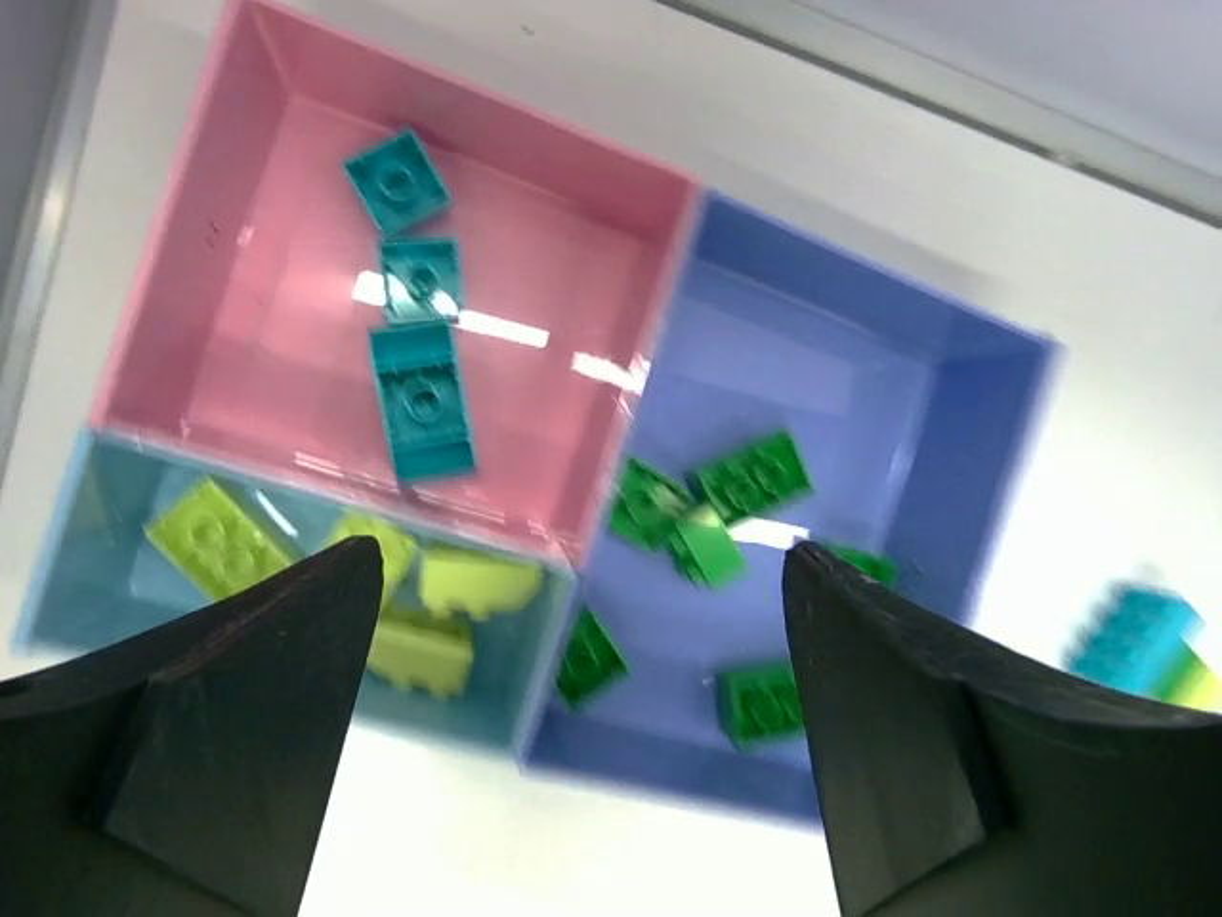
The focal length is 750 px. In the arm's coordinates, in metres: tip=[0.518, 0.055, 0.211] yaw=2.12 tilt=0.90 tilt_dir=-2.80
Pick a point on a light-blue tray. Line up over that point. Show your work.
Light-blue tray: pixel (77, 575)
Going straight down, the gripper lands at: (485, 506)
Error right in the picture ≈ -0.144 m
Error up in the picture ≈ -0.020 m
Picture right, in the arm's axes = (cos(yaw), sin(yaw)) = (cos(2.12), sin(2.12)) = (-0.522, 0.853)
Picture up, in the arm's axes = (-sin(yaw), cos(yaw)) = (-0.853, -0.522)
Move = error right × picture right + error up × picture up = -0.144 × (-0.522, 0.853) + (-0.020) × (-0.853, -0.522) = (0.092, -0.112) m
Target = tip + move = (0.518, 0.055) + (0.092, -0.112) = (0.610, -0.057) m
Distance to move = √(0.092² + (-0.112)²) = 0.145 m
Lined up before moving (within 0.02 m)? 0.145 ≥ 0.02, so no
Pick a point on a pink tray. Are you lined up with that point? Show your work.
Pink tray: pixel (231, 325)
Going straight down, the gripper lands at: (485, 506)
Error right in the picture ≈ -0.104 m
Error up in the picture ≈ 0.074 m
Picture right, in the arm's axes = (cos(yaw), sin(yaw)) = (cos(2.12), sin(2.12)) = (-0.522, 0.853)
Picture up, in the arm's axes = (-sin(yaw), cos(yaw)) = (-0.853, -0.522)
Move = error right × picture right + error up × picture up = -0.104 × (-0.522, 0.853) + 0.074 × (-0.853, -0.522) = (-0.009, -0.127) m
Target = tip + move = (0.518, 0.055) + (-0.009, -0.127) = (0.509, -0.072) m
Distance to move = √((-0.009)² + (-0.127)²) = 0.127 m
Lined up (within 0.02 m)? 0.127 ≥ 0.02, so no
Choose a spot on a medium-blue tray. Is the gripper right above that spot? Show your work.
Medium-blue tray: pixel (898, 423)
Going straight down, the gripper lands at: (485, 506)
Error right in the picture ≈ 0.201 m
Error up in the picture ≈ 0.040 m
Picture right, in the arm's axes = (cos(yaw), sin(yaw)) = (cos(2.12), sin(2.12)) = (-0.522, 0.853)
Picture up, in the arm's axes = (-sin(yaw), cos(yaw)) = (-0.853, -0.522)
Move = error right × picture right + error up × picture up = 0.201 × (-0.522, 0.853) + 0.040 × (-0.853, -0.522) = (-0.139, 0.151) m
Target = tip + move = (0.518, 0.055) + (-0.139, 0.151) = (0.379, 0.206) m
Distance to move = √((-0.139)² + 0.151²) = 0.205 m
Lined up (within 0.02 m)? 0.205 ≥ 0.02, so no
